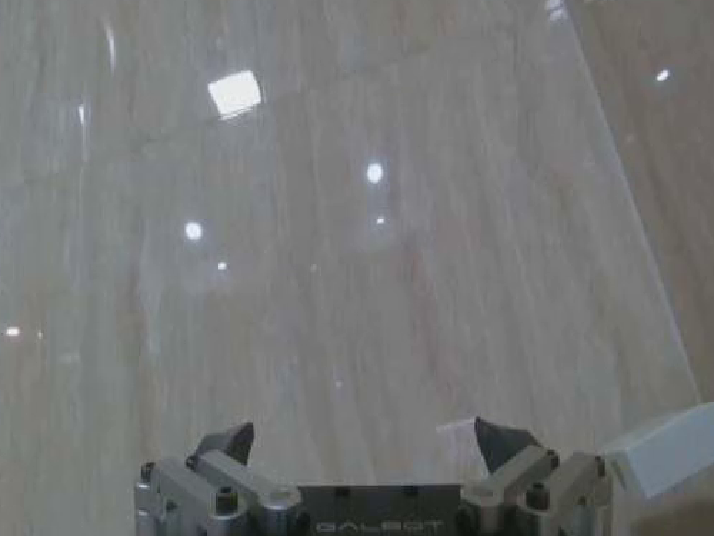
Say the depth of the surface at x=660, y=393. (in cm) Its depth is about 44.9 cm.
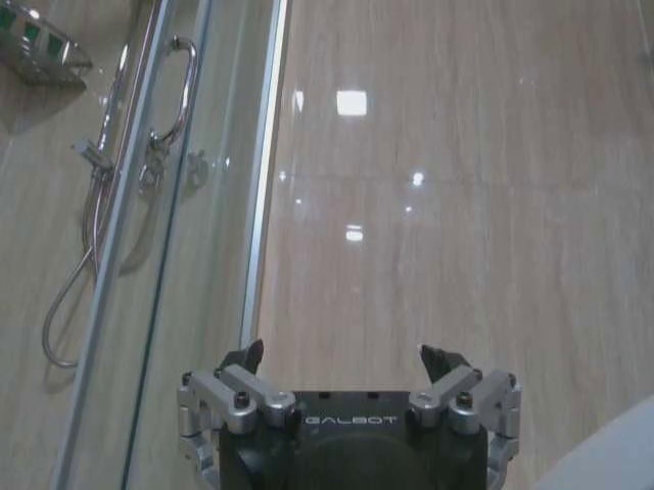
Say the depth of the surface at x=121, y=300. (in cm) Its depth is about 39.6 cm.
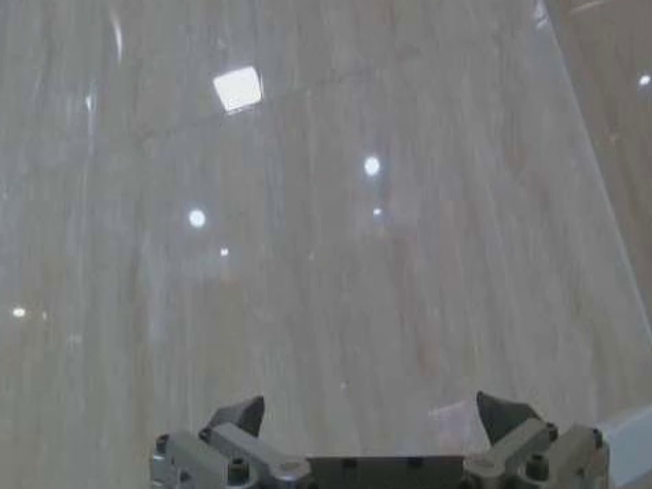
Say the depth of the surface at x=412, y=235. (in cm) Its depth is about 56.4 cm.
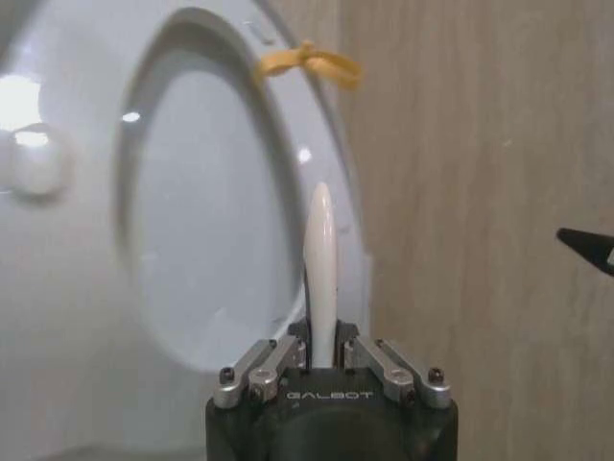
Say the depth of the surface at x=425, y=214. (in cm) Its depth is about 62.5 cm.
